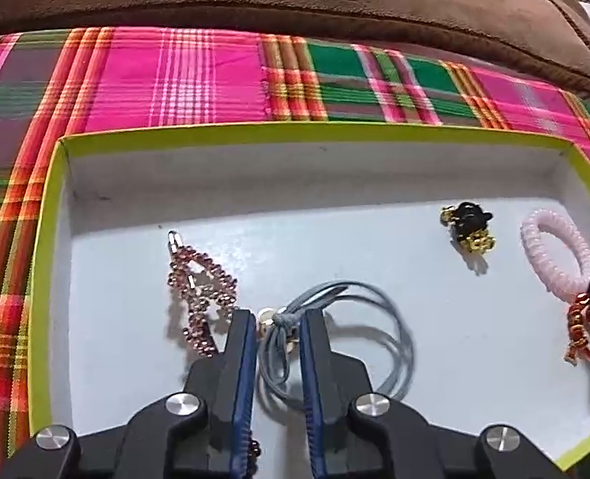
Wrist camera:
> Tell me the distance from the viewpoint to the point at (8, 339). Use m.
approx. 0.121 m
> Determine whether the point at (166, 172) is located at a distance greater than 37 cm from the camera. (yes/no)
no
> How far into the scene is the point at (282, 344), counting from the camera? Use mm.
approx. 136 mm
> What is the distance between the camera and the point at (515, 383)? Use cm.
approx. 15.4 cm
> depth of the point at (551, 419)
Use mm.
approx. 146 mm
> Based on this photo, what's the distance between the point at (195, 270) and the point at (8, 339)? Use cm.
approx. 7.4 cm
